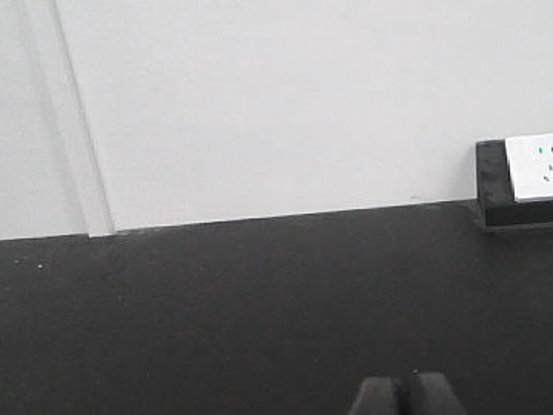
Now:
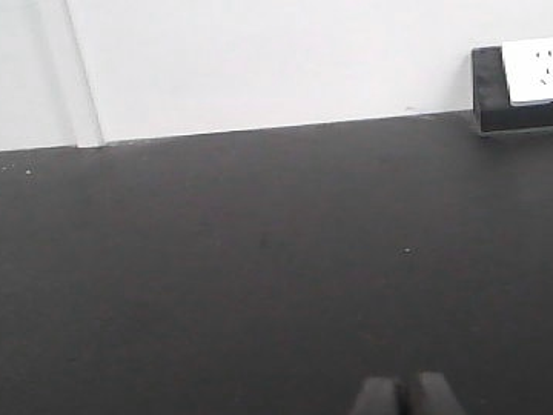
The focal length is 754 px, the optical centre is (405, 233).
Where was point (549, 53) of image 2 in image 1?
[551, 149]
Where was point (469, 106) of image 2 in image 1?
[473, 196]
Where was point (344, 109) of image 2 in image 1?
[351, 198]
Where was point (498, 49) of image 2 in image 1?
[501, 143]
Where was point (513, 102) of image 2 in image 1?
[517, 198]
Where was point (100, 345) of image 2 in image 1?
out of view
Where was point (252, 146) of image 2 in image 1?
[260, 238]
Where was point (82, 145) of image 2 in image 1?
[92, 234]
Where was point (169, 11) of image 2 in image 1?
[181, 106]
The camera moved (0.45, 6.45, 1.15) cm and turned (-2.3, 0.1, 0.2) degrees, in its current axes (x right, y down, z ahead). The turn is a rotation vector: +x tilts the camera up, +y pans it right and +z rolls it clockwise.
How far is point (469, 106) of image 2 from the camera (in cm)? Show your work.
Match in image 1: (473, 196)
Lens distortion: small
Without the rotation = (473, 196) rotated by (2.3, -0.1, -0.2) degrees = (472, 165)
Parallax in y = 165 - 106 = 59 px
Pixels from centre = 165 - 233 = -68 px
Depth = (focal length * move down - pixels from centre * move ahead) / parallax = (754 * 6.45 - (-68) * 1.15) / 59 = (4863.3 - (-78.2)) / 59 = 4941.5 / 59 = 83.8 cm
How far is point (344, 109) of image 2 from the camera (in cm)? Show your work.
Match in image 1: (351, 198)
Lens distortion: small
Without the rotation = (351, 198) rotated by (2.3, -0.1, -0.2) degrees = (349, 168)
Parallax in y = 168 - 109 = 59 px
Pixels from centre = 168 - 233 = -65 px
Depth = (focal length * move down - pixels from centre * move ahead) / parallax = (754 * 6.45 - (-65) * 1.15) / 59 = (4863.3 - (-74.75)) / 59 = 4938.05 / 59 = 83.7 cm
